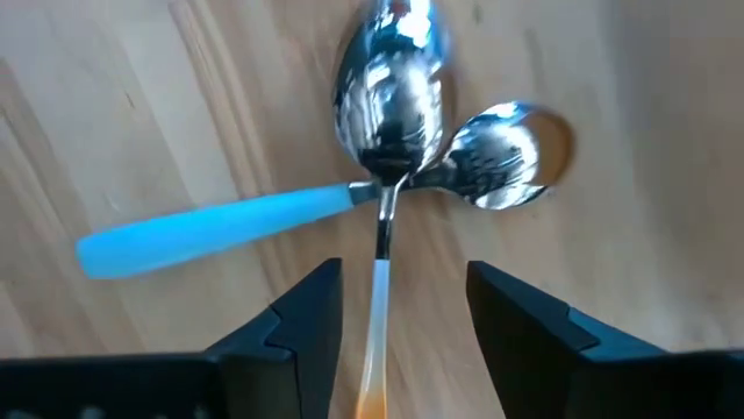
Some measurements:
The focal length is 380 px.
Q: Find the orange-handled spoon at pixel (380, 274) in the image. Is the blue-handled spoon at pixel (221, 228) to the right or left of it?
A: Left.
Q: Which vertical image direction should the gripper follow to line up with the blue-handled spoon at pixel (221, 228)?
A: Up.
